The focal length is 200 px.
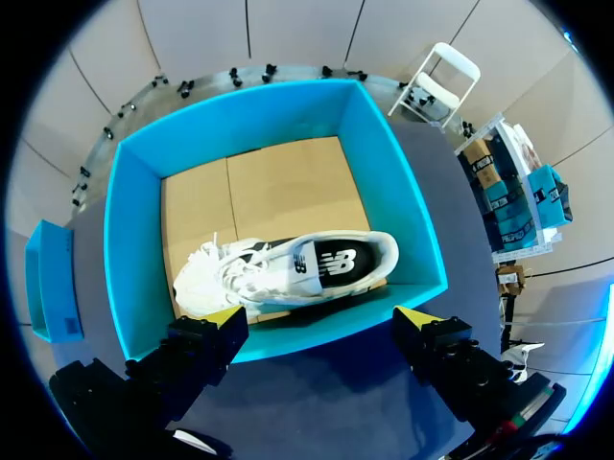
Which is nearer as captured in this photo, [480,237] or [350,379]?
[350,379]

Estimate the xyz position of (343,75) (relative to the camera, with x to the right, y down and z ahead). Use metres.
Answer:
(0.221, -1.517, 1.456)

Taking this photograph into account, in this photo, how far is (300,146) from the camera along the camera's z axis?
0.340m

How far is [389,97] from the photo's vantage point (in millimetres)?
1526

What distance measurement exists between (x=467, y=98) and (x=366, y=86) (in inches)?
41.80

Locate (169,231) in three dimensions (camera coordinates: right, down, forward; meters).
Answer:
(-0.258, -0.008, 0.276)

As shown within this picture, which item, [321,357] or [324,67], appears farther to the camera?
[324,67]

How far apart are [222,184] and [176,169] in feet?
0.338

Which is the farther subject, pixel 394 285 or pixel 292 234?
pixel 292 234

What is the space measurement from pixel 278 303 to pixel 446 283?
0.575 feet

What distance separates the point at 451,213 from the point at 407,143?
0.182 m

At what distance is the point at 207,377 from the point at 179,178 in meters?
0.356

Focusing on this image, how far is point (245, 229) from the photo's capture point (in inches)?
11.73

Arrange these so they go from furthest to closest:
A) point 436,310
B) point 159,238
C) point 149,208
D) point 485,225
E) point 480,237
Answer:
point 485,225, point 480,237, point 436,310, point 159,238, point 149,208

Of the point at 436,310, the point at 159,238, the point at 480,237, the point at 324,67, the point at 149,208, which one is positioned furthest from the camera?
the point at 324,67

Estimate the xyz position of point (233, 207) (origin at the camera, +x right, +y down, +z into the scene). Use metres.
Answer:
(-0.139, -0.046, 0.302)

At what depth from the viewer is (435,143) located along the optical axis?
40.6cm

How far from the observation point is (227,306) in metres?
0.199

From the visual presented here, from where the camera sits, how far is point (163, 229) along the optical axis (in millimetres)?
274

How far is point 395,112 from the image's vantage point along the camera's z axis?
1.468m

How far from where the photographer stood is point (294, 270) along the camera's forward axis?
191 millimetres

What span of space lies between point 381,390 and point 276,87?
50.5cm

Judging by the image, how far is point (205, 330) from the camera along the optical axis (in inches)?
2.67
